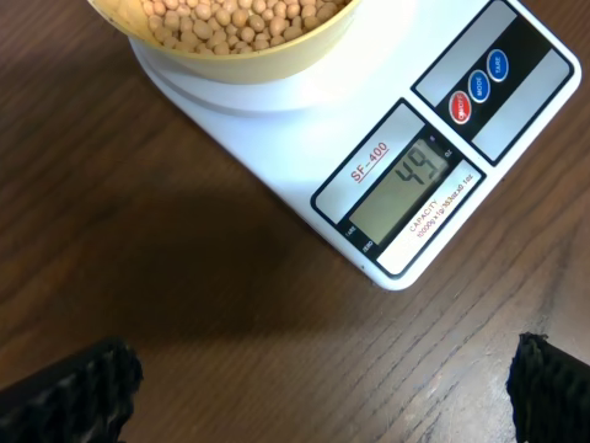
Which is closer to your fingertips, the blue button at column 498, row 63 or the red button at column 460, row 100?
Answer:
red button
Tell me the along-axis distance from the gripper's tips to the white digital scale at column 382, row 139. Measure in millimeters. Just the number.
Answer:
110
Still short of the display at column 416, row 172 after the jaws advance 40 millimetres straight ahead? (Y/N)
Answer:
Y
Follow the gripper's pointing line: does it get within 20 millimetres of the display at column 416, row 172? (Y/N)
Answer:
N
Tell me how to nudge the arm so it's aiming right at the white digital scale at column 382, row 139. Measure in millimeters.
Answer:
right: 26, up: 26
